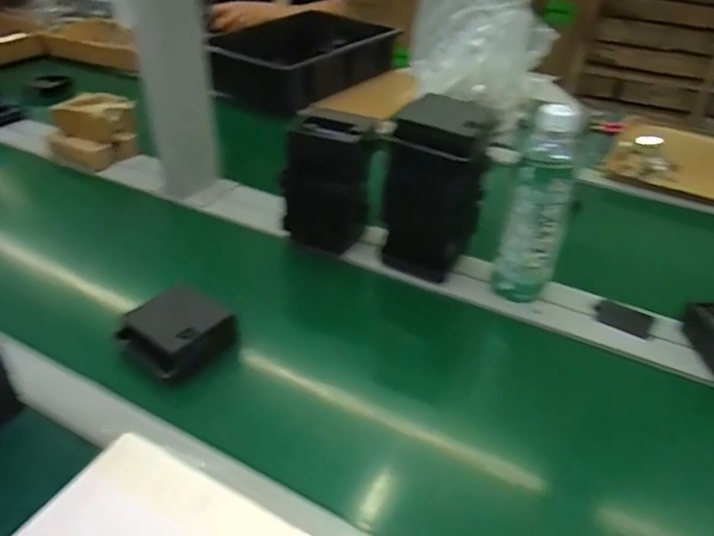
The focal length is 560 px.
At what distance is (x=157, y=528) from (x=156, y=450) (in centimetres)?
6.4

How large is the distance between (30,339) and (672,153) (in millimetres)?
1037

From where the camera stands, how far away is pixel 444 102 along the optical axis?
22.54 inches

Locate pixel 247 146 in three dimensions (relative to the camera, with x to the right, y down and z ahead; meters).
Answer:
(-0.227, -0.251, 1.152)

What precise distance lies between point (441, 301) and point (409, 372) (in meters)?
0.116

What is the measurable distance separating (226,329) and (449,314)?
0.304m

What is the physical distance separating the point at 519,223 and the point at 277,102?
2.310 ft

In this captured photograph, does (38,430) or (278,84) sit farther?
(278,84)

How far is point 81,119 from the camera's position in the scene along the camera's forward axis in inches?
33.98

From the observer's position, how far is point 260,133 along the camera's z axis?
115.1 centimetres

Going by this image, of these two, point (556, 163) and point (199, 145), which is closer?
point (556, 163)

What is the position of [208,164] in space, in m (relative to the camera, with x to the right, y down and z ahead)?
(-0.230, -0.160, 0.863)

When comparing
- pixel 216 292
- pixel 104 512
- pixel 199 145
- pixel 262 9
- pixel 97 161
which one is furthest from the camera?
pixel 262 9

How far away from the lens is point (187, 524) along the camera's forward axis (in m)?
0.425

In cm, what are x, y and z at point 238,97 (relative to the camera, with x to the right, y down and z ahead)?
(-22.8, -32.7, 107.3)

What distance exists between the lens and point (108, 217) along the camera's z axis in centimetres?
108.5

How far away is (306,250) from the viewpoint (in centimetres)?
74.6

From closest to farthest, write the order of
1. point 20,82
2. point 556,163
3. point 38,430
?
point 38,430, point 556,163, point 20,82

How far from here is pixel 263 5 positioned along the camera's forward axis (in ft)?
4.895

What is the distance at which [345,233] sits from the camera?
725 millimetres

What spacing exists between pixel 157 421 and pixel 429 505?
46.1cm

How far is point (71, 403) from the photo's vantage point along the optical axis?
1.628 feet
